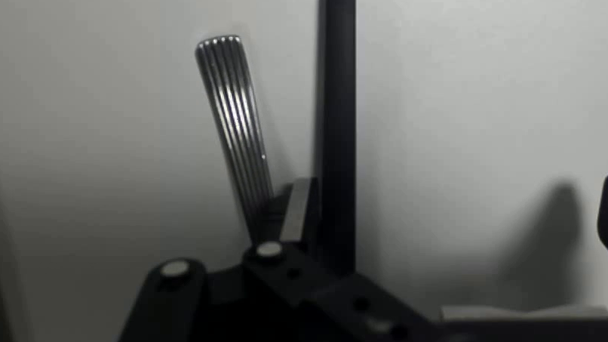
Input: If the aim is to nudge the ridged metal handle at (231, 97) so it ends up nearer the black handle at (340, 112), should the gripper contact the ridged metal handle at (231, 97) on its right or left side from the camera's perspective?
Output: Left.
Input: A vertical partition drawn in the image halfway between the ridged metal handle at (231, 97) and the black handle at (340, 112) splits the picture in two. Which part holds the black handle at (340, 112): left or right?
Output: Right.
